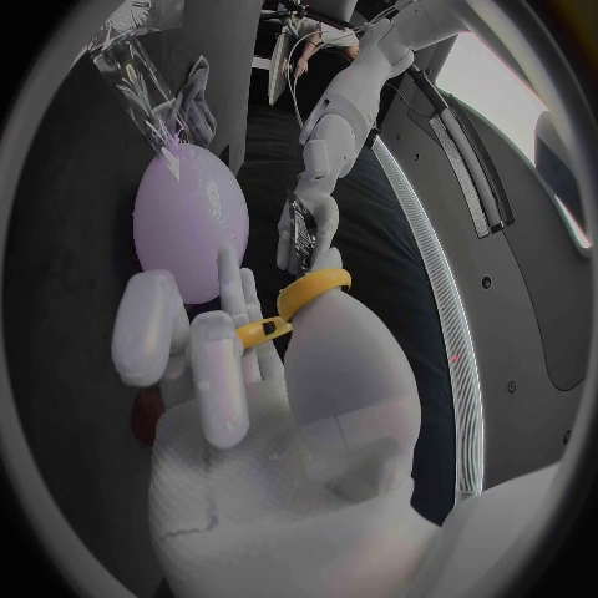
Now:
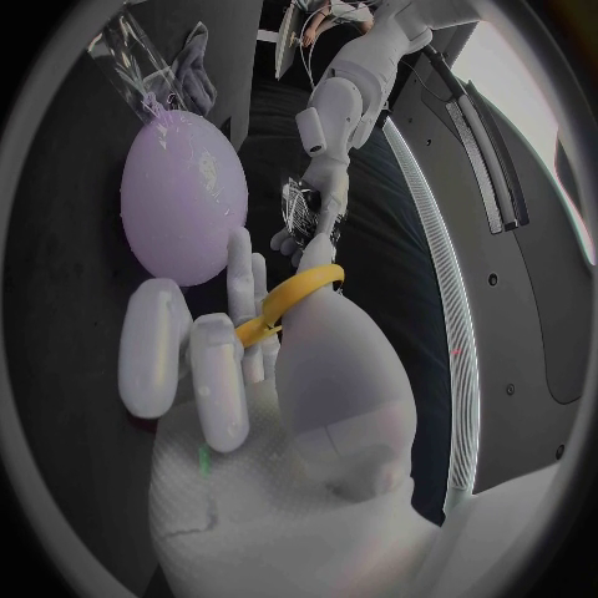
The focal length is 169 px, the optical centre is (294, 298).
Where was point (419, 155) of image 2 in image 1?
[408, 169]
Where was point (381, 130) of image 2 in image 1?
[371, 149]
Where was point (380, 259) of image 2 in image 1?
[375, 275]
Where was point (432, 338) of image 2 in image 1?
[431, 347]
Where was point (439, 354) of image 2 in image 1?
[438, 362]
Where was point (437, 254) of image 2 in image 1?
[431, 265]
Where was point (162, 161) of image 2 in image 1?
[174, 190]
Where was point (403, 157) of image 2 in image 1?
[392, 173]
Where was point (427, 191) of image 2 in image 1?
[418, 204]
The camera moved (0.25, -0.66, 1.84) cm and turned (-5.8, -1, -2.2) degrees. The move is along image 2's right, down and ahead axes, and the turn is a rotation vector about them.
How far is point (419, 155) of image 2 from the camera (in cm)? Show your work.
Match in image 1: (408, 169)
Lens distortion: too large to triangulate
Depth by eye ≈ 133.8 cm
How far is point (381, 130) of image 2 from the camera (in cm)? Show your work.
Match in image 1: (371, 149)
Lens distortion: too large to triangulate
Depth by eye ≈ 195.8 cm
